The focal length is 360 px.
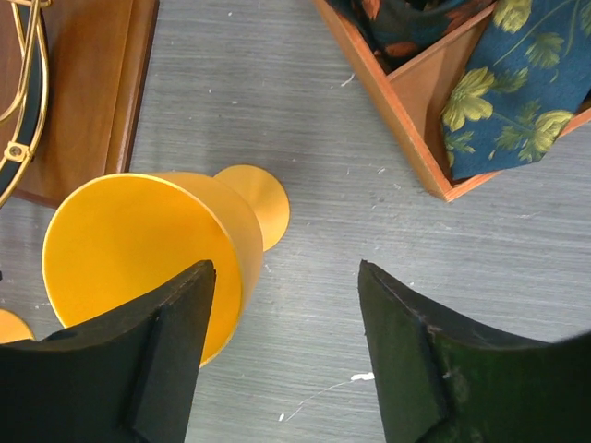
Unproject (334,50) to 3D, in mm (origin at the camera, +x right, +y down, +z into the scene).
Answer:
(33, -131, 269)

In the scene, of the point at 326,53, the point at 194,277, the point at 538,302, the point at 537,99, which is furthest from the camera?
the point at 538,302

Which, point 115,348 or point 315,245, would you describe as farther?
point 315,245

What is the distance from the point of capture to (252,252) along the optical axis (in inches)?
6.48

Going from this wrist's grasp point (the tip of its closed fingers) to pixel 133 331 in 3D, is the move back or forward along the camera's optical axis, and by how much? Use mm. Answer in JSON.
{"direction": "back", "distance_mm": 73}

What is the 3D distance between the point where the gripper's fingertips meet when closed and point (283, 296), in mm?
167

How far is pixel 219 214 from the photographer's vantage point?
0.136m

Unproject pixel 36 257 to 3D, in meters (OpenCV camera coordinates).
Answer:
(-0.232, 0.030, 0.328)

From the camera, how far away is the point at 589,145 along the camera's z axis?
0.865 ft

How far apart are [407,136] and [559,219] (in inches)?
5.83

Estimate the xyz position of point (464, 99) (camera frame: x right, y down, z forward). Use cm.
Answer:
(11.4, -8.3, 23.6)

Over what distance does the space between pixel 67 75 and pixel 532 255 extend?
38.9cm

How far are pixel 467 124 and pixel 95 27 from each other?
0.908 feet

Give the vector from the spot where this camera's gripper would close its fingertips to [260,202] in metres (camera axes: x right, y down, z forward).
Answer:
(-0.022, -0.036, 0.146)

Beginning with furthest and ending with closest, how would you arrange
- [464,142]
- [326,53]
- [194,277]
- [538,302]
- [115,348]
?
[538,302]
[326,53]
[464,142]
[194,277]
[115,348]

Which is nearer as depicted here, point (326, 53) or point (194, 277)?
point (194, 277)

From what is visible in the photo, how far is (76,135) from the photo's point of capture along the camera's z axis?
0.286m

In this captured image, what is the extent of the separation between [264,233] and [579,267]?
250 mm

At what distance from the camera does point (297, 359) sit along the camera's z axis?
0.321 meters

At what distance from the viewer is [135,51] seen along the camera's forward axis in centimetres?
27.2

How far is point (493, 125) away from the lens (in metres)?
0.228

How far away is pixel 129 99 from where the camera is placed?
27.9cm

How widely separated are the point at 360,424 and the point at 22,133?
37.1 cm

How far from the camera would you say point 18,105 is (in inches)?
10.53

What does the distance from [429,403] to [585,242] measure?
0.285 meters

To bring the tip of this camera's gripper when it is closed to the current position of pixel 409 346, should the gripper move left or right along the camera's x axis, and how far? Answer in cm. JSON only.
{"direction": "right", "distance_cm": 3.1}
